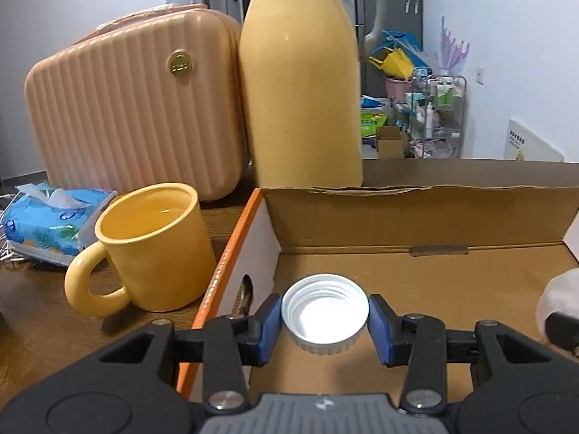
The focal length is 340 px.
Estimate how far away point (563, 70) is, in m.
0.86
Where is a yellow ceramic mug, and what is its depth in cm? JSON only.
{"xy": [153, 236], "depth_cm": 22.3}
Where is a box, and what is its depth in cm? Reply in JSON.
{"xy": [389, 136], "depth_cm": 206.4}
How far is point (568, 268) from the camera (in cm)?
26.9
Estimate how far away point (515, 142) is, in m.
1.26
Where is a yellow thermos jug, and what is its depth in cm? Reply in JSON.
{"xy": [298, 47], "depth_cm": 30.9}
